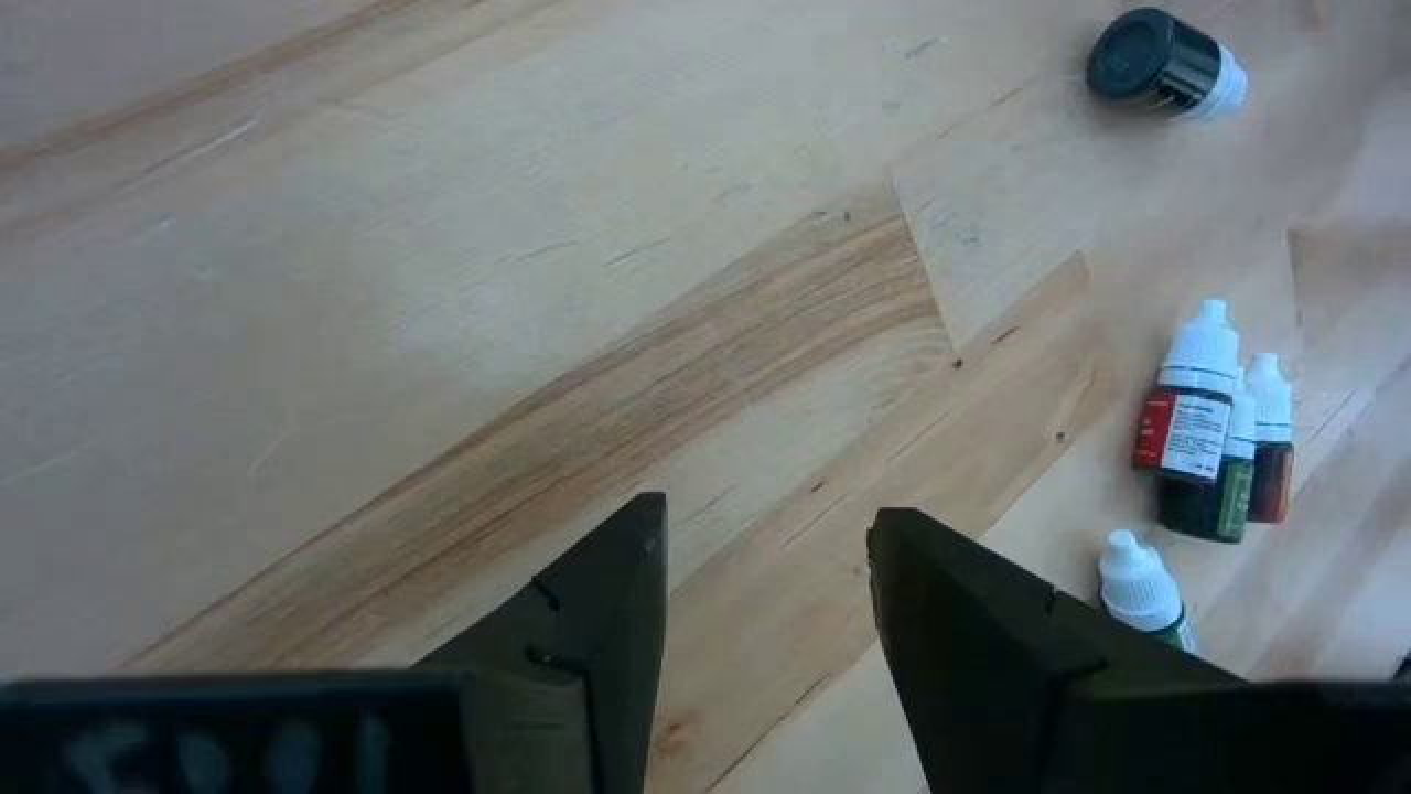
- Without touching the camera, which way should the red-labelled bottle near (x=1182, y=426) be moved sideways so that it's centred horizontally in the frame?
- left
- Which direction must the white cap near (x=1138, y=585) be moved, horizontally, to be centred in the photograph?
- left
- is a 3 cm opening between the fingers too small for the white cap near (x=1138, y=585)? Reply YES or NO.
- NO
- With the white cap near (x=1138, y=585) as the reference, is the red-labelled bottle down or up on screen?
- up
